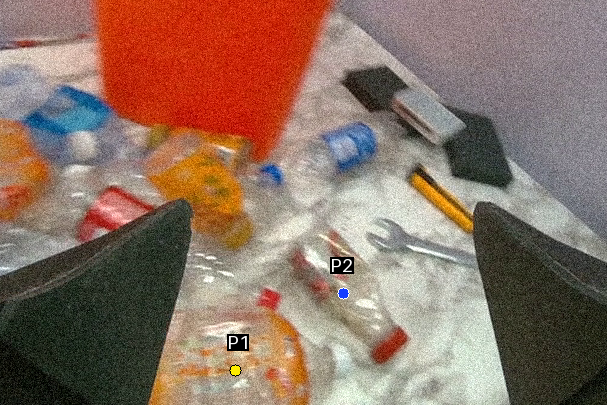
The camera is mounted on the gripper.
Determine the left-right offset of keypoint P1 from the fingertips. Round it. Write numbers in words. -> Three inches to the left
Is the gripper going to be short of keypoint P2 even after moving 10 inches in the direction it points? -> No
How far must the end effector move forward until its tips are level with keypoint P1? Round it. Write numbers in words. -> One inch
